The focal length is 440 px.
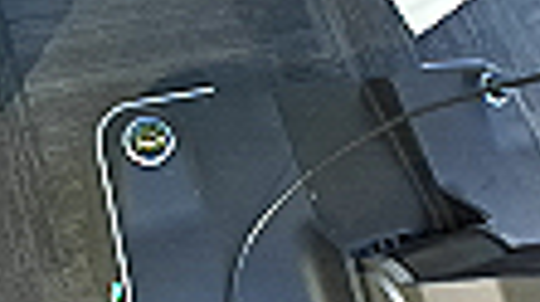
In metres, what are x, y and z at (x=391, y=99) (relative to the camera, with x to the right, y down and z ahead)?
(0.178, -0.075, 0.659)

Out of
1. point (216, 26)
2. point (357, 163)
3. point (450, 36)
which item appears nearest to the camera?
point (357, 163)

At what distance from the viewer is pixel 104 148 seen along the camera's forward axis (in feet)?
1.532

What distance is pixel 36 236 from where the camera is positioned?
659mm

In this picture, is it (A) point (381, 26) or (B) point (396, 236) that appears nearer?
(B) point (396, 236)

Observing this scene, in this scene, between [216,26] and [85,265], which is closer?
[85,265]

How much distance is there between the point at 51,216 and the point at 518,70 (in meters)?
1.199

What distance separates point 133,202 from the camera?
0.455 metres

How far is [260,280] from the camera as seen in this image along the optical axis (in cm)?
46.8

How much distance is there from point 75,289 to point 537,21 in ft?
4.568

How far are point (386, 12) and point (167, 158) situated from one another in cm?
80.3

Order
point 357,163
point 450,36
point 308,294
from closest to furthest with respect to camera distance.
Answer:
point 308,294, point 357,163, point 450,36

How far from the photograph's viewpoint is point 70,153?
71.5 centimetres

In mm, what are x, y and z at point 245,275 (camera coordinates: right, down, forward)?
(-27, 134, 464)

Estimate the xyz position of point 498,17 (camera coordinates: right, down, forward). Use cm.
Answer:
(62.8, -36.8, 125.7)

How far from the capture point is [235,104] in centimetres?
55.1

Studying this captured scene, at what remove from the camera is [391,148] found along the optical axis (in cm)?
65.0

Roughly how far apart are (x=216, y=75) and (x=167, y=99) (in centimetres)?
35.6

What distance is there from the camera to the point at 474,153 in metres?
0.653

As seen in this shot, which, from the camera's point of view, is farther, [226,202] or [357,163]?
[357,163]

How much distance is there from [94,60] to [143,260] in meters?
0.476

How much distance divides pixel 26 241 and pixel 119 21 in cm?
42.7

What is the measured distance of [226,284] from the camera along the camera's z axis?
17.84 inches
